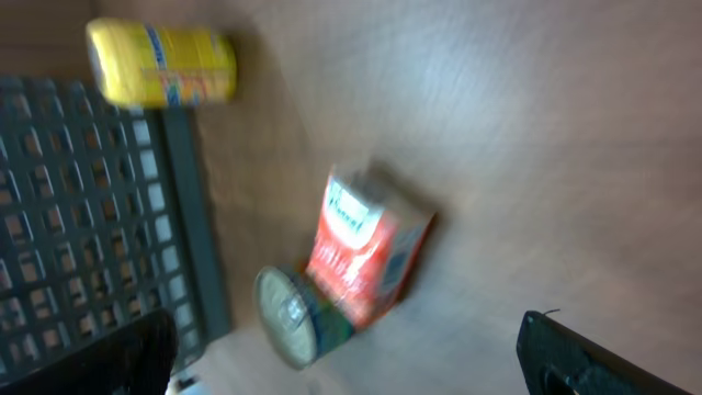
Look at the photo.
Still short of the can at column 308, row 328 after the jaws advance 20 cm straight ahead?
No
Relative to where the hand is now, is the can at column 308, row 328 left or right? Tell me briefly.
From what I can see, left.
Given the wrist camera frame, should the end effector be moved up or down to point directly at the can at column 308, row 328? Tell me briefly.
Down, as the camera sees it.
